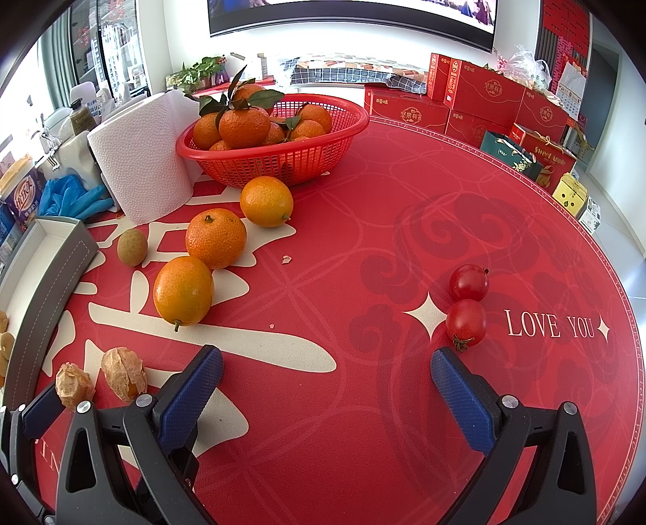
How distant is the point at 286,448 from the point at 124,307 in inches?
5.37

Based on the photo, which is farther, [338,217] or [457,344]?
[338,217]

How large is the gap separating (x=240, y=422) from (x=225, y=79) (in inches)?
78.89

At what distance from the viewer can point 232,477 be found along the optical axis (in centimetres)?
7.8

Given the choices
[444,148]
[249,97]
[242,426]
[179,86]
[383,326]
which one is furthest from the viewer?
[179,86]

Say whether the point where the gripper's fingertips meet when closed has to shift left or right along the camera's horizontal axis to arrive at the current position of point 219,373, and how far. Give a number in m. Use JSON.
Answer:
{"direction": "left", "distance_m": 0.052}

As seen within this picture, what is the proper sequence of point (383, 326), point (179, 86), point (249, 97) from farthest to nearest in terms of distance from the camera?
point (179, 86), point (249, 97), point (383, 326)

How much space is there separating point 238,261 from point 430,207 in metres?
0.151

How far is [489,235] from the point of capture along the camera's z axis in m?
0.168

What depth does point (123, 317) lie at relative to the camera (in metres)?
0.124

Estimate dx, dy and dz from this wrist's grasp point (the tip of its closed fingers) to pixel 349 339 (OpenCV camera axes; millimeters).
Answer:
(11, -5, -8)

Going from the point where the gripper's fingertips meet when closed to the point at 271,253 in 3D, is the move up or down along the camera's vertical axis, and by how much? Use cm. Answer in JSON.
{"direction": "up", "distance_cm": 5.1}

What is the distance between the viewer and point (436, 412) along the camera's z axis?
0.319 ft

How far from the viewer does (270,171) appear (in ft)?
0.533

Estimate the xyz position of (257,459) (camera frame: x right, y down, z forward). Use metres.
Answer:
(-0.030, 0.081, 0.085)

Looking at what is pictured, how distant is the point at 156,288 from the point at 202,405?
62mm

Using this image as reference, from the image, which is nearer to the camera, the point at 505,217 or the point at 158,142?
the point at 158,142

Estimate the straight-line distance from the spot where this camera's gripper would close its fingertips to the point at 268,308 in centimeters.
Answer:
3.7

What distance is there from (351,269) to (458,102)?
1.284 m

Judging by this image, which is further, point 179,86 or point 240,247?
point 179,86

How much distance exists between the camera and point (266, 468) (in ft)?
0.272

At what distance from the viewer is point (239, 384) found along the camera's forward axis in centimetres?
10.6

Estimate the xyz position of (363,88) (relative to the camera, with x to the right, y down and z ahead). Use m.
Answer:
(0.208, -1.033, 1.078)

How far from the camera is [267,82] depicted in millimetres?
1146

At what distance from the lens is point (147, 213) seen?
0.170 m

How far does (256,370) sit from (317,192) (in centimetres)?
14.1

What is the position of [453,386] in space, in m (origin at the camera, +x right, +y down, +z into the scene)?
(0.051, 0.044, 0.083)
